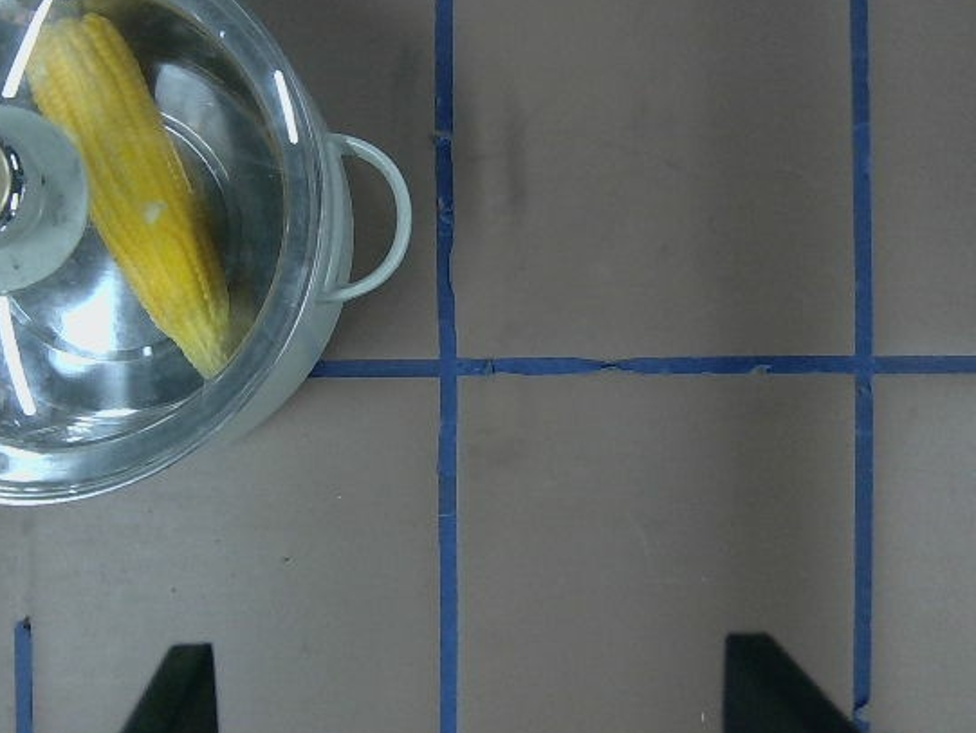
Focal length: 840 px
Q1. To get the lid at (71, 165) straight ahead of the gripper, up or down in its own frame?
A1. Shift up.

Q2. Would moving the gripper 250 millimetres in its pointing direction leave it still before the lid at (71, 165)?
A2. nope

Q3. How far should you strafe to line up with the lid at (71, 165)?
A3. 13.5 centimetres to the left, approximately.

